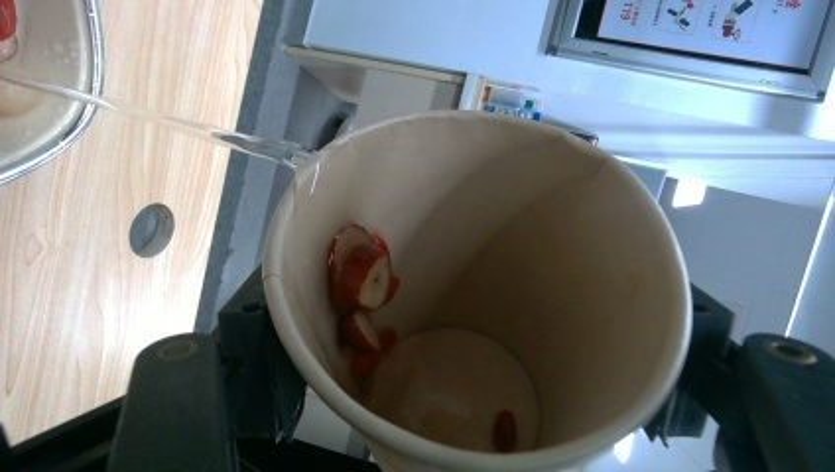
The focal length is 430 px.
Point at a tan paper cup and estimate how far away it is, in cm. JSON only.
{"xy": [538, 311], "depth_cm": 13.1}
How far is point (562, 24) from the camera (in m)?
1.353
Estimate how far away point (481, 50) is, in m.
1.413
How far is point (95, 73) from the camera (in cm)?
16.1
